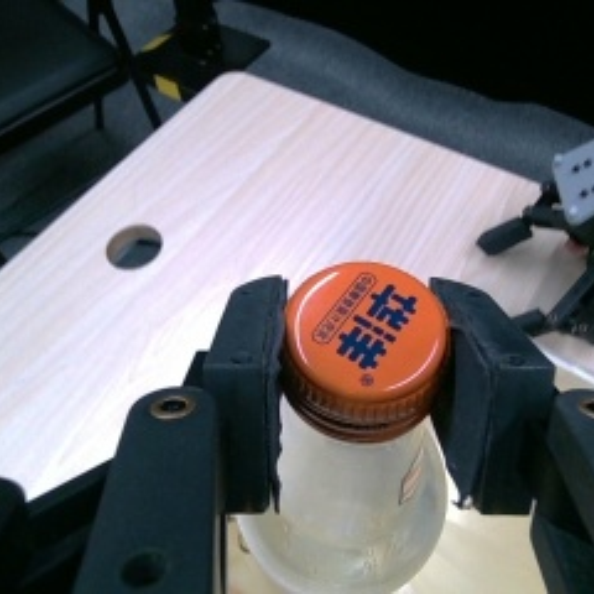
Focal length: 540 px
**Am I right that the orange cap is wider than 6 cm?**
no

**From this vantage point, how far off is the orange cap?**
8.6 cm

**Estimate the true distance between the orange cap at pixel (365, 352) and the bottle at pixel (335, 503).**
3.9 cm

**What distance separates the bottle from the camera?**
10.7 cm

